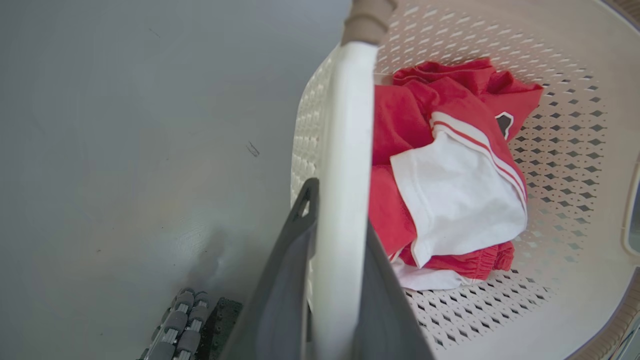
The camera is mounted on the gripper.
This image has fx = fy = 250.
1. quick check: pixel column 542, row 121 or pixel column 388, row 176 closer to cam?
Comparing pixel column 542, row 121 and pixel column 388, row 176, the smaller distance from the camera belongs to pixel column 388, row 176.
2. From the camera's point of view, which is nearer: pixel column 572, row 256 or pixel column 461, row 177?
Of pixel column 572, row 256 and pixel column 461, row 177, the lower depth value goes to pixel column 461, row 177.
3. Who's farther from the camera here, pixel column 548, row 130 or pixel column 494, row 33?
As for pixel column 548, row 130 and pixel column 494, row 33, the farther away is pixel column 548, row 130.
